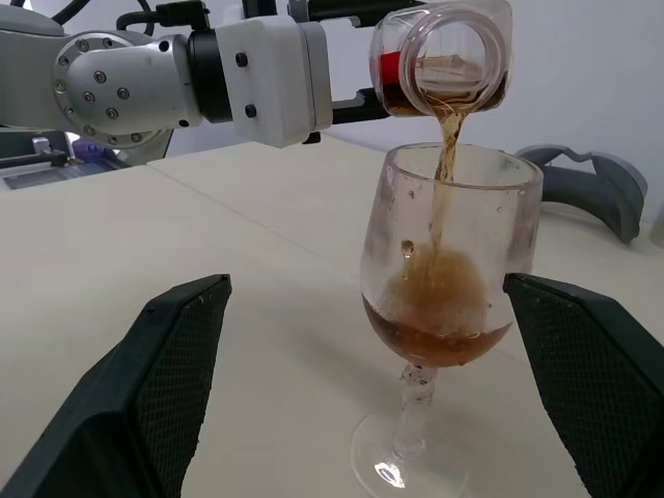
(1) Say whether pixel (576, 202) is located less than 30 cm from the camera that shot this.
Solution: no
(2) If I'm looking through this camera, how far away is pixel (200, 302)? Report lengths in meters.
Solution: approx. 0.082 m
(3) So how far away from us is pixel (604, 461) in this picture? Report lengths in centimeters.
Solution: approx. 6.8 cm
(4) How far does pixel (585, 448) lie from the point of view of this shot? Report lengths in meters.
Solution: approx. 0.072 m
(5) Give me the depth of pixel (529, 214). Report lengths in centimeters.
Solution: approx. 15.0 cm
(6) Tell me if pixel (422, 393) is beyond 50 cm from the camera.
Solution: no
